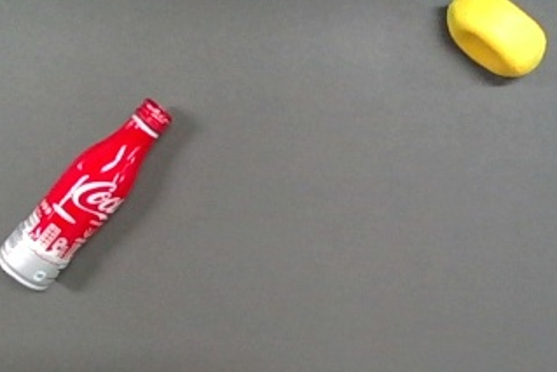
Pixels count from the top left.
The actual length of the bottle seen at [98, 177] is close to 0.19 meters.
Width-wise, the bottle seen at [98, 177] comes in at 0.05 meters.
Seen from the camera, the bottle seen at [98, 177] lies at a depth of 0.55 meters.
